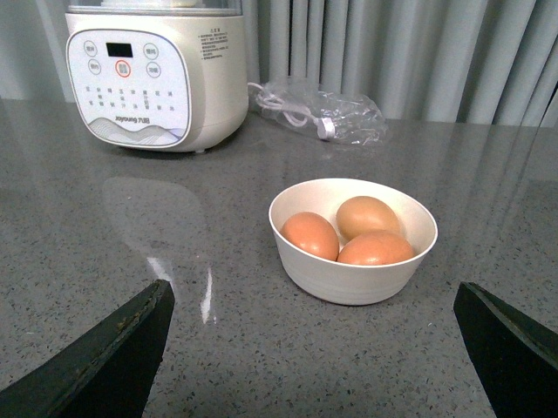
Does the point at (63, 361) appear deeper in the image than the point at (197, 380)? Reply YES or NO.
NO.
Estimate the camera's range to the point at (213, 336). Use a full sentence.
Seen from the camera, the point at (213, 336) lies at a depth of 21.3 cm.
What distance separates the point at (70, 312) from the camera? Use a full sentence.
The camera's distance to the point at (70, 312) comes out to 22.7 cm.
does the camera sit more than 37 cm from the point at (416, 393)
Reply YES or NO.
NO.
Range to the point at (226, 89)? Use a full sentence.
The camera is separated from the point at (226, 89) by 43.2 cm.
